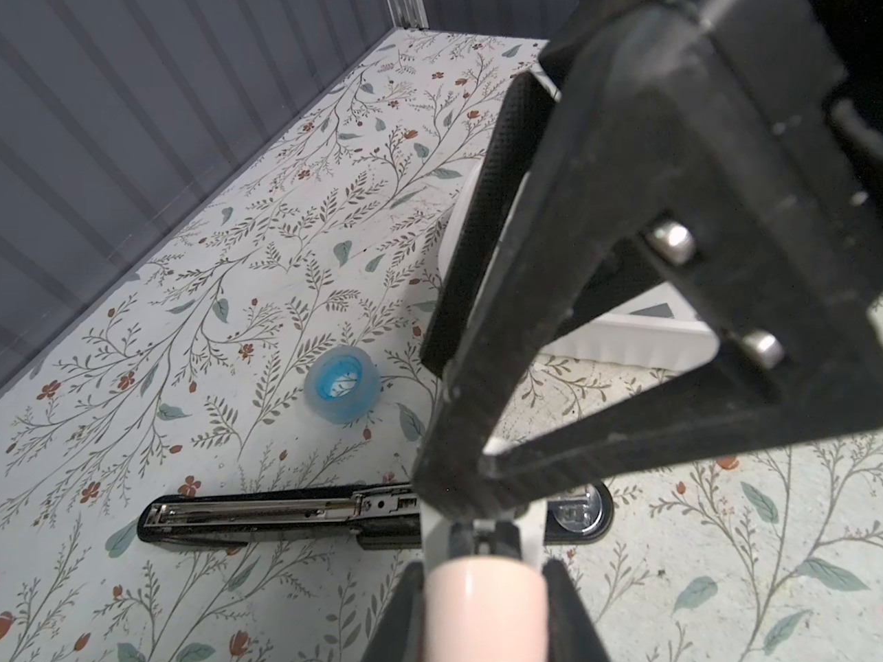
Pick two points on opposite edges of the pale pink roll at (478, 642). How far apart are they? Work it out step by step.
Real size: about 1.9 cm
Opposite edges: (425, 640), (547, 646)
Apparent size = sqrt((547 - 425)^2 + (646 - 640)^2) = 122 px
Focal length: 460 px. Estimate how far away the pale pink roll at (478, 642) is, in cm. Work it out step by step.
Distance from the camera = focal length * real size / apparent size = 460 * 1.9 / 122 = 7.2 cm
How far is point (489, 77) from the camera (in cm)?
56.9
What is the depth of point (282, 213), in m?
0.489
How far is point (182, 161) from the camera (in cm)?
53.1
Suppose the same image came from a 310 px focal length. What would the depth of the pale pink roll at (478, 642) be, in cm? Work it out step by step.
Distance from the camera = focal length * real size / apparent size = 310 * 1.9 / 122 = 4.8 cm
